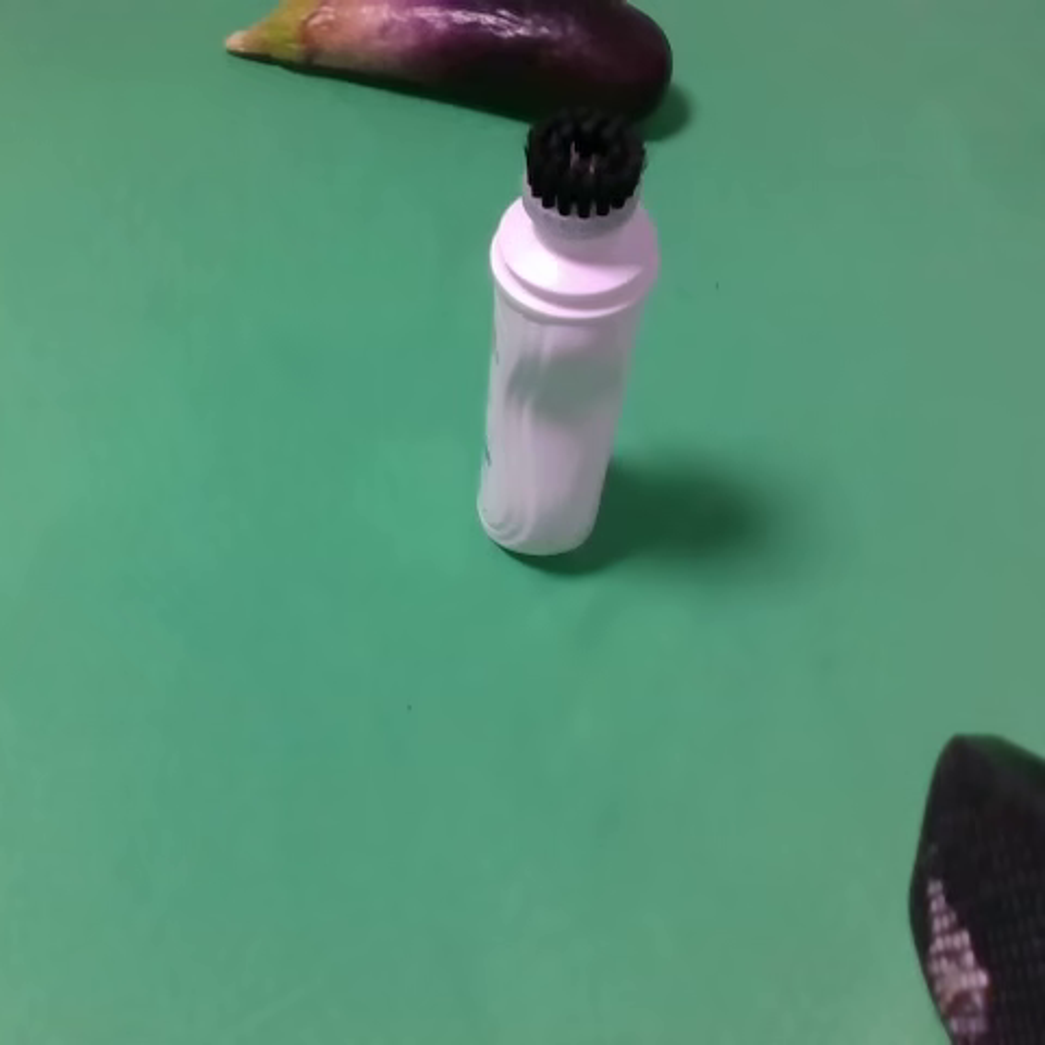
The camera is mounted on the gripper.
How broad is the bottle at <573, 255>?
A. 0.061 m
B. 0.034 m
B. 0.034 m

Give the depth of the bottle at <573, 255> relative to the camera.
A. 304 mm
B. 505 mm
A. 304 mm

